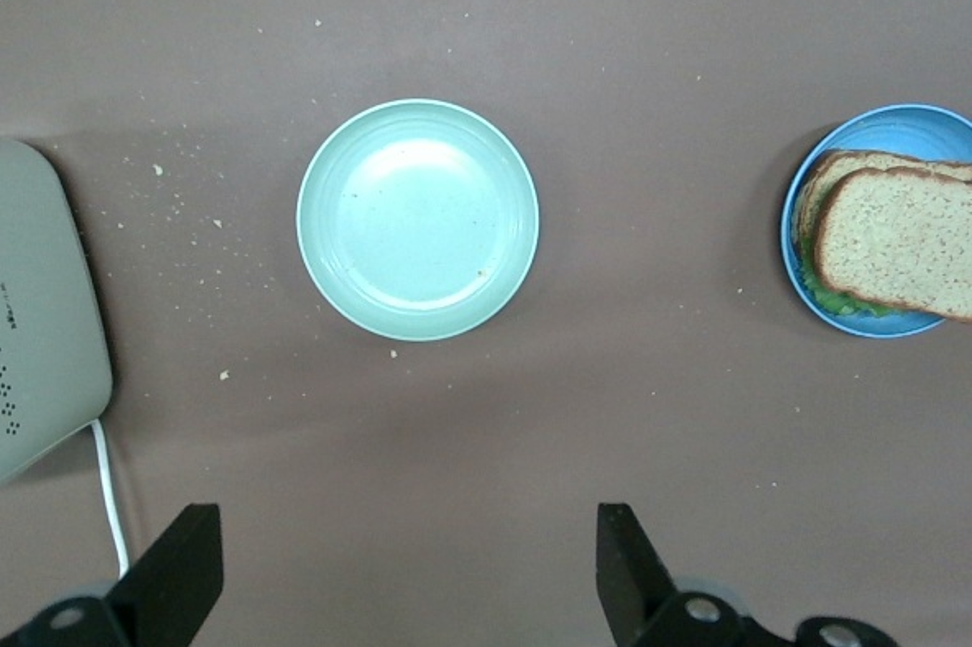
What's the left-right and up-down distance between where the gripper is pointing and the toaster at [4, 319]?
1: 28.4 cm right, then 1.2 cm up
2: 28.4 cm left, then 1.2 cm up
2
Quick check: fingertips to the toaster at [4, 319], along the approach axis, how far?
1: 25.2 cm
2: 8.8 cm
3: 14.9 cm
4: 42.7 cm
1
